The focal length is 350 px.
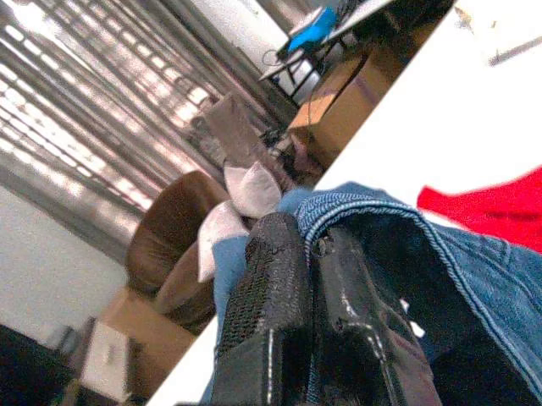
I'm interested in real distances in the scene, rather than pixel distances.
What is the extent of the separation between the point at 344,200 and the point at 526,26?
0.579 m

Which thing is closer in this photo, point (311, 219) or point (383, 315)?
point (383, 315)

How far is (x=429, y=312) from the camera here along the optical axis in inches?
3.80

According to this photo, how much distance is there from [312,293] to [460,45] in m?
0.690

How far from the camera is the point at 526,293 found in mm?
96

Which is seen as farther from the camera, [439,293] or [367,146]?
[367,146]

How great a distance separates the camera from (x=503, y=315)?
8.8 centimetres

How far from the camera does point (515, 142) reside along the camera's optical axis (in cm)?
36.7

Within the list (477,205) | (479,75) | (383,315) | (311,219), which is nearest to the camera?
(383,315)

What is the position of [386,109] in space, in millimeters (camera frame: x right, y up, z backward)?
(224, 176, -646)

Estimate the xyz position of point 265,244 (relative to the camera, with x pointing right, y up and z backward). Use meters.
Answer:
(-0.001, -0.009, -0.073)

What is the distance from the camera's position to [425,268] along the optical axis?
93mm

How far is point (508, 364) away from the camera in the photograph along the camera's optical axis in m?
0.081

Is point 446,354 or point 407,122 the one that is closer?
point 446,354

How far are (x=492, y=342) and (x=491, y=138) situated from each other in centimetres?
39.5

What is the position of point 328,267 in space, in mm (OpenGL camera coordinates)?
(11, -13, -67)

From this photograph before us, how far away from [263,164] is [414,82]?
72.0 cm

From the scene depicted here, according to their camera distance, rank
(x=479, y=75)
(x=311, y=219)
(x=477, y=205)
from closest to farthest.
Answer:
1. (x=311, y=219)
2. (x=477, y=205)
3. (x=479, y=75)

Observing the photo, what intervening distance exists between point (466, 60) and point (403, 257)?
590mm

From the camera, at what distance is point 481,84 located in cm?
47.9

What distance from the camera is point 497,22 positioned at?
0.536m

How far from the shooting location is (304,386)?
0.057 m

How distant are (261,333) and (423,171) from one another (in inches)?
17.72
